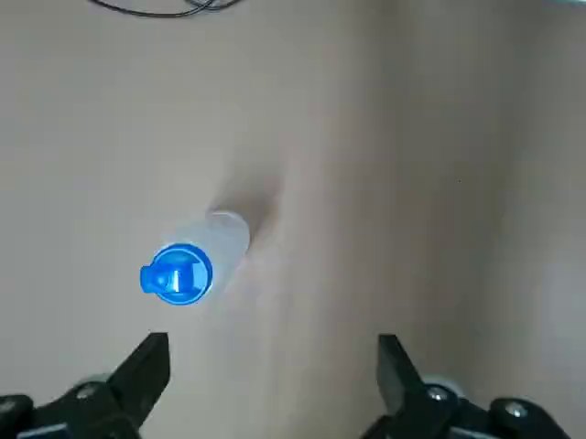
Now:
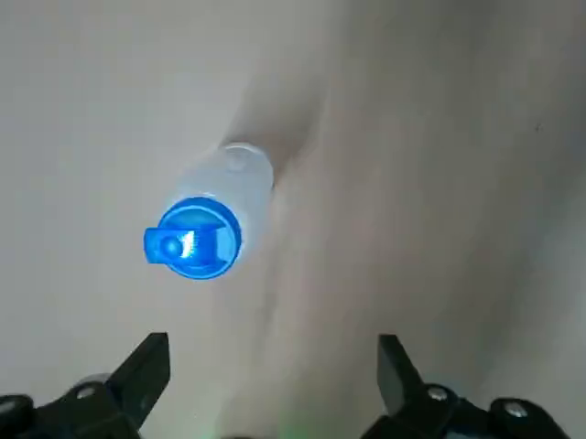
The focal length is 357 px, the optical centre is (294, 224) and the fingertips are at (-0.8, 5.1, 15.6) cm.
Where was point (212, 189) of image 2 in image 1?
[194, 239]
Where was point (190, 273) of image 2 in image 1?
[174, 300]
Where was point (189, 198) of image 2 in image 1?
[175, 244]
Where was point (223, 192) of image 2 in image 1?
[203, 242]
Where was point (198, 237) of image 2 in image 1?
[179, 272]
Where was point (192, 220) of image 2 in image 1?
[176, 260]
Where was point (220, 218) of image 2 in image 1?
[196, 257]
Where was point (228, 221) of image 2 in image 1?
[202, 259]
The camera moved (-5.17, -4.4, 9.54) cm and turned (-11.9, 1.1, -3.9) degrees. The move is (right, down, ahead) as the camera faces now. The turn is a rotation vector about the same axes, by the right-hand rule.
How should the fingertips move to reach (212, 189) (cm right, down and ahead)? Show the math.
Match in image 1: (194, 239)
Lens distortion: small
With the camera's turn undone = (194, 239) rotated by (11.9, -1.1, 3.9) degrees = (187, 157)
Shift in y = 157 - 189 = -32 px
Pixels from centre = 157 - 224 = -67 px
Depth = (focal length · move down - pixels from centre · move ahead) / shift = (357 · (-4.4) - (-67) · 9.54) / (-32) = (-1570.8 - (-639.18)) / (-32) = -931.62 / (-32) = 29.1 cm
Right of the camera = (x - centre x) · depth / focal length = (212 - 294) · 29.1 / 357 = -6.7 cm
Down from the camera = (y - centre y) · depth / focal length = (189 - 224) · 29.1 / 357 = -2.9 cm
Offset = (right, down, depth) - fingertips = (-6.7, -2.9, 29.1) - (-0.8, 5.1, 15.6) = (-5.9, -8.0, 13.5) cm
Would closing now pinch that exact spot? no
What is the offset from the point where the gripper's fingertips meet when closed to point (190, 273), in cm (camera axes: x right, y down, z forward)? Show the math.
Match in image 1: (174, 300)
Lens distortion: small
With the camera's turn undone = (174, 300) rotated by (11.9, -1.1, 3.9) degrees = (166, 217)
Shift in y = 217 - 273 = -56 px
Pixels from centre = 217 - 224 = -7 px
Depth = (focal length · move down - pixels from centre · move ahead) / shift = (357 · (-4.4) - (-7) · 9.54) / (-56) = (-1570.8 - (-66.78)) / (-56) = -1504.02 / (-56) = 26.9 cm
Right of the camera = (x - centre x) · depth / focal length = (190 - 294) · 26.9 / 357 = -7.8 cm
Down from the camera = (y - centre y) · depth / focal length = (273 - 224) · 26.9 / 357 = 3.7 cm
Offset = (right, down, depth) - fingertips = (-7.8, 3.7, 26.9) - (-0.8, 5.1, 15.6) = (-7.0, -1.4, 11.3) cm
Would closing now pinch that exact spot? no
